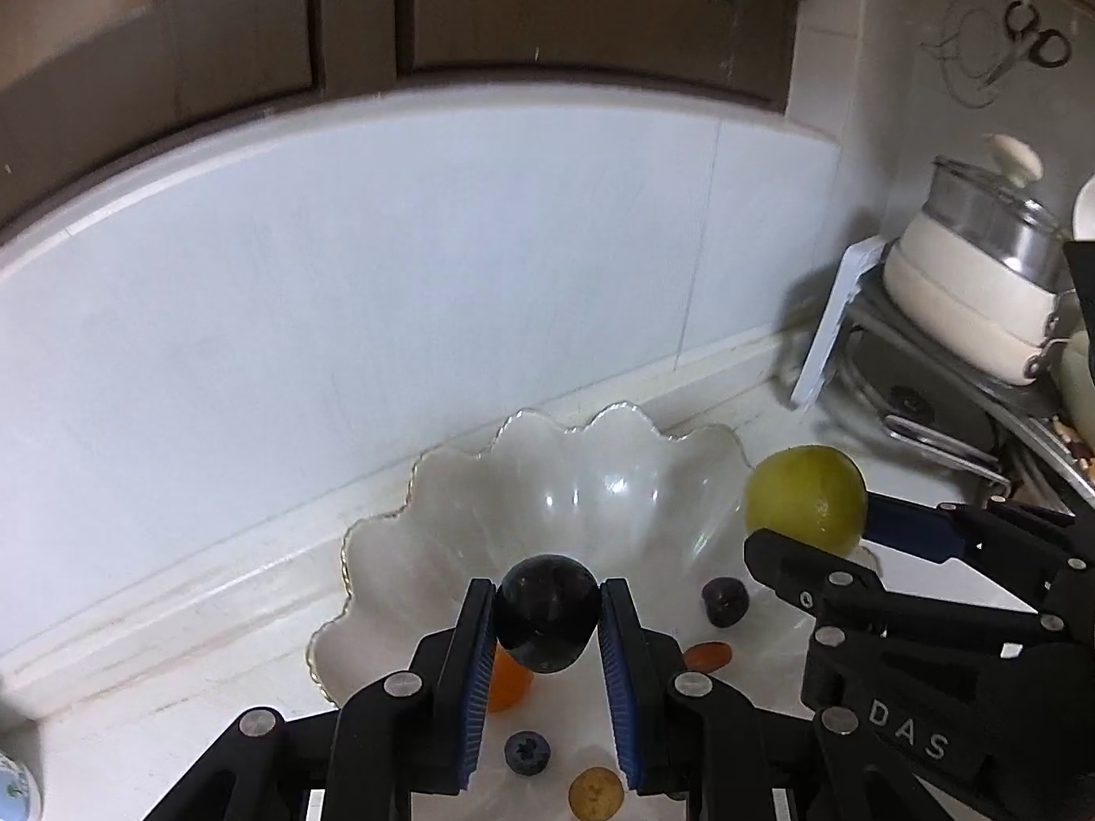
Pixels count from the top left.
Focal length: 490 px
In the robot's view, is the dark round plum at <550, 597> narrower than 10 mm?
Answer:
no
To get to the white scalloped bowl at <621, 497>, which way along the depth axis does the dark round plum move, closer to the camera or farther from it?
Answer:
farther
